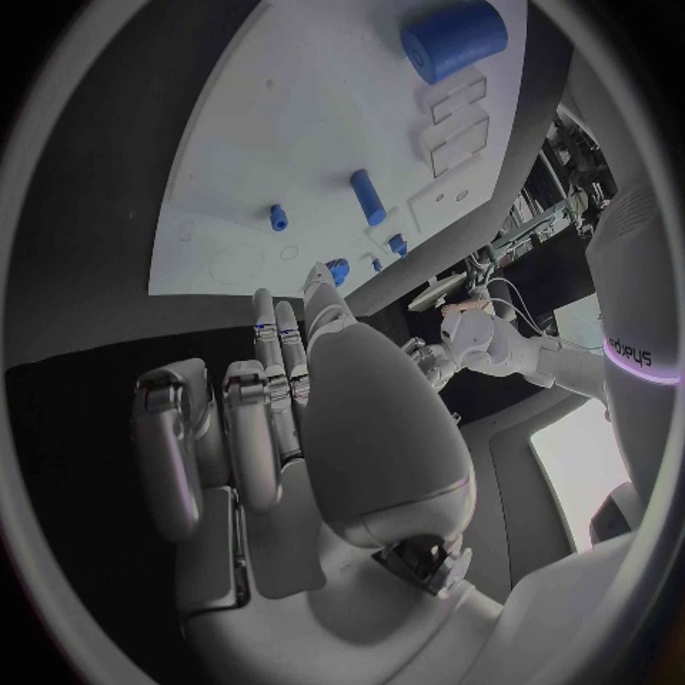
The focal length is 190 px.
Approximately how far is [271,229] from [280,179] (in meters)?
0.046

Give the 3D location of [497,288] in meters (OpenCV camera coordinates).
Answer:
(1.266, -0.336, 1.183)

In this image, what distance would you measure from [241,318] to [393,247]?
27.2cm

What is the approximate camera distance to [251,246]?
0.569ft

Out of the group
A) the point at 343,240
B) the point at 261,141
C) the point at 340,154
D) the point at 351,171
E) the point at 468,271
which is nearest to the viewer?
the point at 261,141

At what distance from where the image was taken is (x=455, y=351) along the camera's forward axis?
0.320m

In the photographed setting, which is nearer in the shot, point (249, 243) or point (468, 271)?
point (249, 243)

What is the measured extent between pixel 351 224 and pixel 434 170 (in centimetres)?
10.7

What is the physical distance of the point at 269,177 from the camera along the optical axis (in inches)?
4.46

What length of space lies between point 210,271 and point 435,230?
37.1 cm

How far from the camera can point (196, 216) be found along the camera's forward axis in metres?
0.111

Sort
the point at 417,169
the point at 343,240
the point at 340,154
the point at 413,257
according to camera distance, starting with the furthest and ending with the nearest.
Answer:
1. the point at 413,257
2. the point at 343,240
3. the point at 417,169
4. the point at 340,154

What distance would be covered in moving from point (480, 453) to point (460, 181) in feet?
9.151

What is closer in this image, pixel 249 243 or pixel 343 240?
pixel 249 243

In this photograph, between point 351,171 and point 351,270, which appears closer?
point 351,171

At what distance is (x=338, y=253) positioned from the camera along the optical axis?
265mm

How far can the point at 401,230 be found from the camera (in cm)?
26.5

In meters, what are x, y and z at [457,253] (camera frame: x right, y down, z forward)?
(0.397, -0.236, 0.536)

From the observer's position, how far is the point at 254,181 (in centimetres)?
11.0

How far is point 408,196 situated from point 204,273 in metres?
0.247

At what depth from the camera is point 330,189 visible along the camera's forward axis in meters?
0.149

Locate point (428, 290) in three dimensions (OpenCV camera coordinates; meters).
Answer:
(0.811, -0.368, 1.567)

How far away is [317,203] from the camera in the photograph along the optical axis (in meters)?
0.159
